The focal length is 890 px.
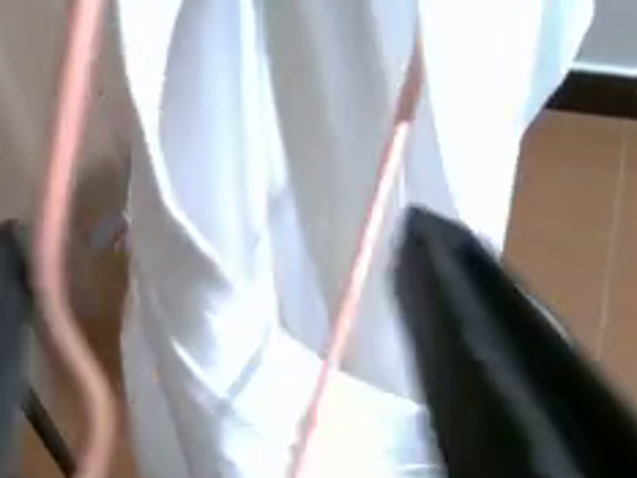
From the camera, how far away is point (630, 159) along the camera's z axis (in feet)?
5.07

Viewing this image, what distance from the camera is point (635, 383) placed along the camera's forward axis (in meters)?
1.31

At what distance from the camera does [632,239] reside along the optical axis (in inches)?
57.23

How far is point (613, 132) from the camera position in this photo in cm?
158.4

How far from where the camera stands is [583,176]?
5.041 feet

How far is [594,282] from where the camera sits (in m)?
1.41
